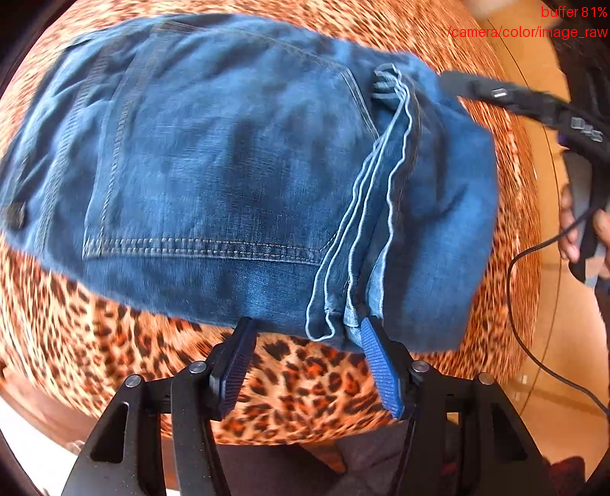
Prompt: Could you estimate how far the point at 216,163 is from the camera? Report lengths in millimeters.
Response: I'd say 117 millimetres.

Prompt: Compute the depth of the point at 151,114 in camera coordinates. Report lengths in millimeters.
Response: Somewhere near 108 millimetres.

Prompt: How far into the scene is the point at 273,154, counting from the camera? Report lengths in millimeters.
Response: That's 132 millimetres.

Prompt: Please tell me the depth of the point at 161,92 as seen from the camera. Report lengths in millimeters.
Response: The depth is 109 millimetres.

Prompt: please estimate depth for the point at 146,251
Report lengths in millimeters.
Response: 104 millimetres.

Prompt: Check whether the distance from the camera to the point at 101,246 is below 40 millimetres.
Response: no

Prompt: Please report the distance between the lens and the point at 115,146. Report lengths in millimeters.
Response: 100 millimetres.

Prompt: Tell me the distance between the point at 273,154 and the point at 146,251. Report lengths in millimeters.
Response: About 91 millimetres apart.

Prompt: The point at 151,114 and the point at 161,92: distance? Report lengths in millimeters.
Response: I'd say 20 millimetres.

